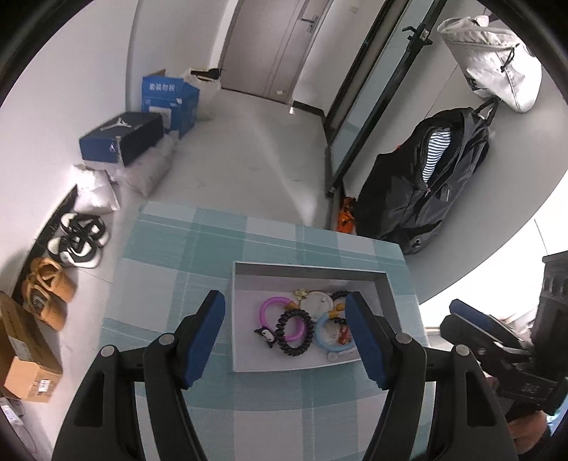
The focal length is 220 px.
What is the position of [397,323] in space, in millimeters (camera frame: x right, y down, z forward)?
(128, 91, 211)

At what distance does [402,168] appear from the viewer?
0.402 meters

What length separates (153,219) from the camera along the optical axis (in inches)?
9.94

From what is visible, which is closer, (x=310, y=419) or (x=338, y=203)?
(x=310, y=419)

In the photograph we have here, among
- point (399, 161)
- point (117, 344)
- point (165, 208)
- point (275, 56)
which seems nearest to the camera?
point (117, 344)

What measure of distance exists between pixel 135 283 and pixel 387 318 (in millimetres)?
292

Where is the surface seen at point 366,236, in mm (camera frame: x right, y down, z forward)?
(222, -15, 558)

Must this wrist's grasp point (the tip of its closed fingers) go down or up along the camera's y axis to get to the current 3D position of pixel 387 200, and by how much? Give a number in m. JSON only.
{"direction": "up", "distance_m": 0.133}

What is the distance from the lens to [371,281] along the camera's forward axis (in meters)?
0.260

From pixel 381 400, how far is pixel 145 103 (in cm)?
148.2

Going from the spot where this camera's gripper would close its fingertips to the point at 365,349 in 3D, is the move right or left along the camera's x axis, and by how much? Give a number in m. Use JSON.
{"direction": "right", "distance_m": 0.035}

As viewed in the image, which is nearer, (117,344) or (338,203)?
(117,344)

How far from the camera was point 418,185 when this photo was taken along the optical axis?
39.0 cm

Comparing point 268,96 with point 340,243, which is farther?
point 268,96

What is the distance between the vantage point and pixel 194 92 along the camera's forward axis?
37.48 inches

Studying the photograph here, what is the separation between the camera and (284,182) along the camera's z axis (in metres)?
1.112

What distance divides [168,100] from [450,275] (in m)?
1.382

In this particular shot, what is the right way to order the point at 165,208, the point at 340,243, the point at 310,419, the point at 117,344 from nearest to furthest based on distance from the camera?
1. the point at 117,344
2. the point at 310,419
3. the point at 165,208
4. the point at 340,243

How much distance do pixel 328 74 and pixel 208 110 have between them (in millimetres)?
1304

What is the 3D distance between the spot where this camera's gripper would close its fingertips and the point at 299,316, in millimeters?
117

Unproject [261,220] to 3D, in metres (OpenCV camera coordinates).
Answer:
(-0.032, -0.032, 0.313)

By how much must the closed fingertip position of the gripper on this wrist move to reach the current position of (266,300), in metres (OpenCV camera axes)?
(-0.020, 0.031, 0.111)

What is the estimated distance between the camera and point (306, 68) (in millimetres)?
1647

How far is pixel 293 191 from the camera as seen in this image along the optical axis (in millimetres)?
1090

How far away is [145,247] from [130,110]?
3.761 feet

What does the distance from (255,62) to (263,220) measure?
2.216 m

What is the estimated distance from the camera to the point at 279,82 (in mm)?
1805
